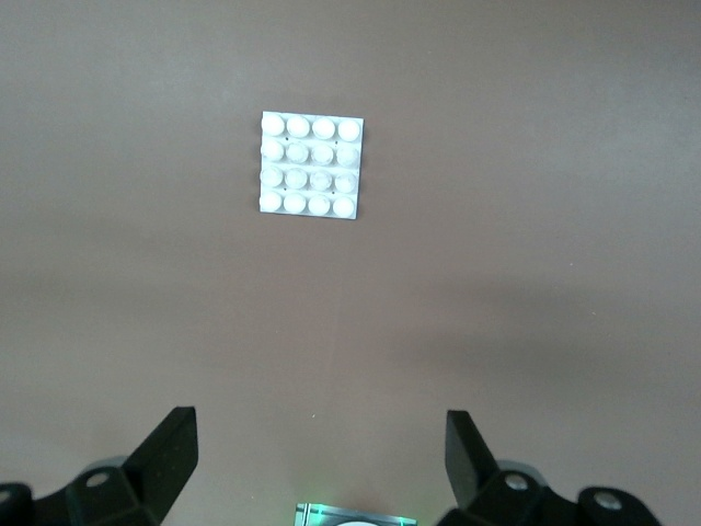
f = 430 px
Estimate the camera's range to the point at [491, 139]. (Unit: cm)
54.0 cm, roughly.
Please compute the straight-line distance between the point at [608, 47] and the point at [133, 243]. (Unit: cm)
Just about 66.5 cm.
Find the real distance, not the image one, between the point at [50, 229] and the point at [130, 391]. (Unit: cm)
26.2 cm or so.
how far is the point at [76, 437] from the point at [674, 319] in real life
(Unit: cm)
That's roughly 91.0 cm.
Let me know the depth of the point at [608, 47]. (Unit: cm)
It's 51.0 cm away.
